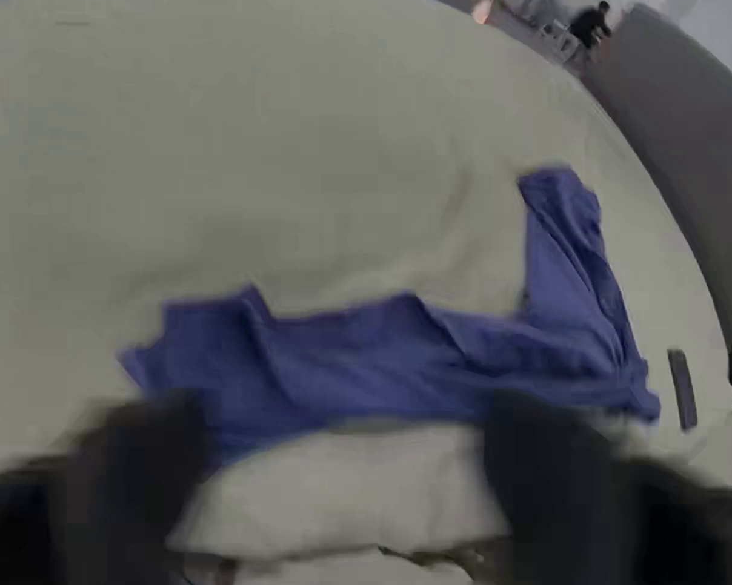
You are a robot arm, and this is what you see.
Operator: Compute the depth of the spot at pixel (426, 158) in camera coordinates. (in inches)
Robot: 15.5 inches.
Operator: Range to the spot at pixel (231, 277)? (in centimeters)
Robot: 24.3 centimeters.
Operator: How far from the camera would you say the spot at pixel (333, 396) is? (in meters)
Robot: 0.221 meters.
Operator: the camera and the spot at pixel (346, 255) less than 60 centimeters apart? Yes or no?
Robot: Yes.
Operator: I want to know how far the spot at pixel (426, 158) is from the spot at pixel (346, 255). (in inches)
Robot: 7.5 inches.
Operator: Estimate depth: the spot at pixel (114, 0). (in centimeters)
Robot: 32.6 centimeters.
